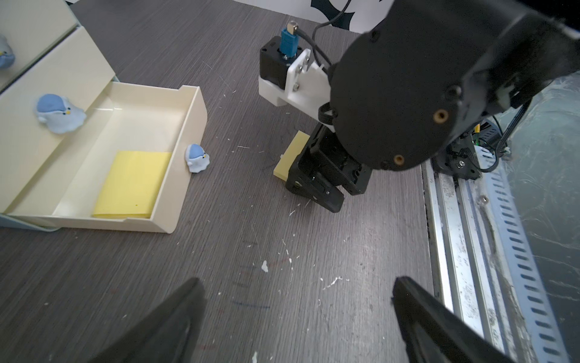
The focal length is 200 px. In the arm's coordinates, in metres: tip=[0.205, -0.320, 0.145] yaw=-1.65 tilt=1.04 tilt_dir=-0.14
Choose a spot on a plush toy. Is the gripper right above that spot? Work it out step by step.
Plush toy: at (196, 156)
Going straight down, the gripper lands at: (282, 302)
Gap right in the picture ≈ -0.108 m
Gap up in the picture ≈ 0.138 m
Picture right, in the arm's axes = (cos(yaw), sin(yaw)) = (cos(-1.65), sin(-1.65)) = (-0.079, -0.997)
Picture up, in the arm's axes = (-sin(yaw), cos(yaw)) = (0.997, -0.079)
Move = gap right × picture right + gap up × picture up = -0.108 × (-0.079, -0.997) + 0.138 × (0.997, -0.079) = (0.146, 0.097) m
Goal = tip + move = (0.205, -0.320) + (0.146, 0.097) = (0.351, -0.223) m
Length of the move = √(0.146² + 0.097²) = 0.175 m
Lined up (within 0.02 m)? 0.175 ≥ 0.02, so no
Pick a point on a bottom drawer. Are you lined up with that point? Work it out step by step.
Bottom drawer: at (137, 117)
Going straight down, the gripper lands at: (282, 302)
Gap right in the picture ≈ -0.217 m
Gap up in the picture ≈ 0.216 m
Picture right, in the arm's axes = (cos(yaw), sin(yaw)) = (cos(-1.65), sin(-1.65)) = (-0.079, -0.997)
Picture up, in the arm's axes = (-sin(yaw), cos(yaw)) = (0.997, -0.079)
Move = gap right × picture right + gap up × picture up = -0.217 × (-0.079, -0.997) + 0.216 × (0.997, -0.079) = (0.232, 0.199) m
Goal = tip + move = (0.205, -0.320) + (0.232, 0.199) = (0.437, -0.121) m
Length of the move = √(0.232² + 0.199²) = 0.306 m
Lined up (within 0.02 m)? 0.306 ≥ 0.02, so no
